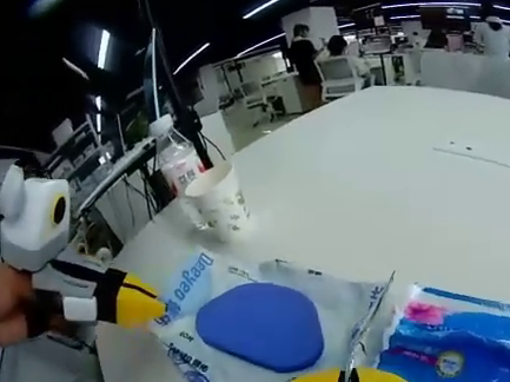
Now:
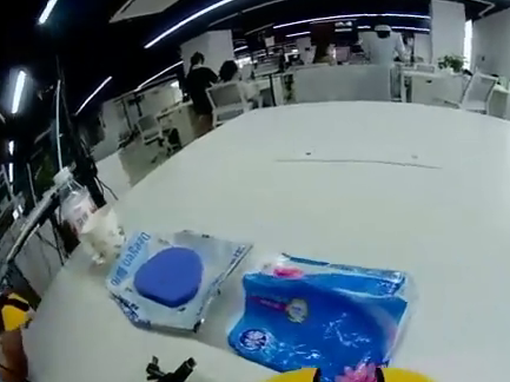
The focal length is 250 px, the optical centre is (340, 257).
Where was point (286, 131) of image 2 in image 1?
[426, 115]
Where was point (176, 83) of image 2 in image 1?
[278, 53]
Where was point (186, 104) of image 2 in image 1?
[291, 74]
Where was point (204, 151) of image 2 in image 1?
[330, 121]
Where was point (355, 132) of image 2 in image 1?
[502, 132]
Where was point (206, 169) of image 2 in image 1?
[339, 141]
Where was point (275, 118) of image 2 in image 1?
[405, 98]
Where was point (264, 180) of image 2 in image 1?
[420, 169]
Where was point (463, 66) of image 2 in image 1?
out of view
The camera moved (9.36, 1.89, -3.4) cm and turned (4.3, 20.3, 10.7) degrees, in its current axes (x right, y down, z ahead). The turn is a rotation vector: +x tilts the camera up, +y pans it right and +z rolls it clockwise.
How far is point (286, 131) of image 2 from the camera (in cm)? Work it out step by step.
Match in image 1: (426, 115)
Lens distortion: too large to triangulate
Estimated depth ≈ 58.0 cm
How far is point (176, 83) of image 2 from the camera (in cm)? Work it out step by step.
Match in image 1: (278, 53)
Lens distortion: too large to triangulate
Estimated depth ≈ 322.4 cm
